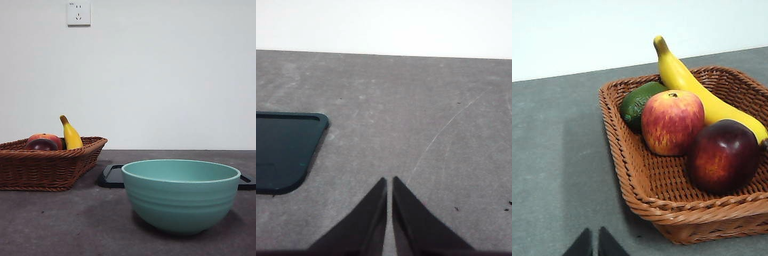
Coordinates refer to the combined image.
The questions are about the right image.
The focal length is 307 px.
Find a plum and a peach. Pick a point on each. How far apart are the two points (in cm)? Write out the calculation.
Plum: pixel (722, 155), depth: about 26.5 cm
Peach: pixel (672, 122), depth: about 32.1 cm
Offset in the image plane: about 4.7 cm
Depth offset = 32.1 - 26.5 = 5.6 cm
Straight-line distance = sqrt(offset in the image plane^2 + depth offset^2) = sqrt(4.7^2 + 5.6^2) = 7.3 cm
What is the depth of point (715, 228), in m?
0.24
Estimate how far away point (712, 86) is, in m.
0.45
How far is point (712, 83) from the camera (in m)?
0.45
